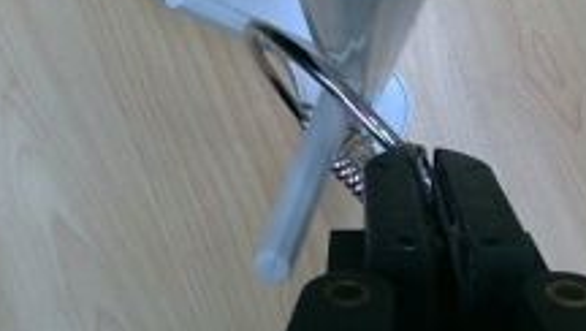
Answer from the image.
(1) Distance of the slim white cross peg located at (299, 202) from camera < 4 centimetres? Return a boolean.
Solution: false
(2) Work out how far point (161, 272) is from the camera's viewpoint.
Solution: about 32.7 centimetres
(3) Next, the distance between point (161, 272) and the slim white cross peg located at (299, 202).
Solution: about 25.2 centimetres
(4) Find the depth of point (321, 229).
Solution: about 32.0 centimetres
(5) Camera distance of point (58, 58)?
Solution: about 33.3 centimetres
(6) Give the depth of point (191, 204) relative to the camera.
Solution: about 32.6 centimetres
